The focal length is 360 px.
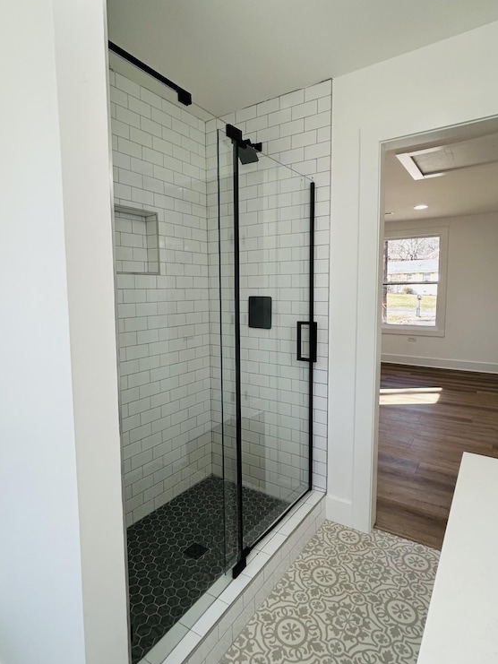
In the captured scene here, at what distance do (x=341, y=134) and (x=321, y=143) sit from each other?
0.13 meters

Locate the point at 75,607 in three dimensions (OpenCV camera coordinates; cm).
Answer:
(-44, 70, 92)

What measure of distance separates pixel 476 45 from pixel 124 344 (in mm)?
2283

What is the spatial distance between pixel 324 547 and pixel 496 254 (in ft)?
18.3

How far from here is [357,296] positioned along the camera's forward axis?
2.07m

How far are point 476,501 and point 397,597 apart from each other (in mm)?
1042

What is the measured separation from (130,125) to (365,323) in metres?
1.77

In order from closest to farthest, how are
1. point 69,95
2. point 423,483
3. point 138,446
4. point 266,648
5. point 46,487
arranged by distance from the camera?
point 69,95, point 46,487, point 266,648, point 138,446, point 423,483

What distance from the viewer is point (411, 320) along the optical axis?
22.0ft

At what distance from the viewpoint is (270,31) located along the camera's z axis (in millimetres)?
1614

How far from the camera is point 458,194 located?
4489 millimetres

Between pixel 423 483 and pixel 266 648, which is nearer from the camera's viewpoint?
pixel 266 648

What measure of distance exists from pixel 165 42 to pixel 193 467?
242cm

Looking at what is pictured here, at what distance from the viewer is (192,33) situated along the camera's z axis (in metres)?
1.62

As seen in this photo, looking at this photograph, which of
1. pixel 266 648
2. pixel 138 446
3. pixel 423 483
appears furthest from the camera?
pixel 423 483

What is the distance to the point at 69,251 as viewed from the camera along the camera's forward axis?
2.66 ft

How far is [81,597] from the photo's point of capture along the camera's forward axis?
35.5 inches

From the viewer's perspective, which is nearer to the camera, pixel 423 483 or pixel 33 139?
pixel 33 139

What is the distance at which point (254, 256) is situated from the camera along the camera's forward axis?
2113mm

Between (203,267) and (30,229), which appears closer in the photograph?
(30,229)

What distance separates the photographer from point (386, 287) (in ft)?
22.4

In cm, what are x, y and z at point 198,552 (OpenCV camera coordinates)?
(-26, 114, 189)

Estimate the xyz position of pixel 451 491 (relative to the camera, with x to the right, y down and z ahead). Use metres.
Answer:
(1.46, 1.15, 2.66)
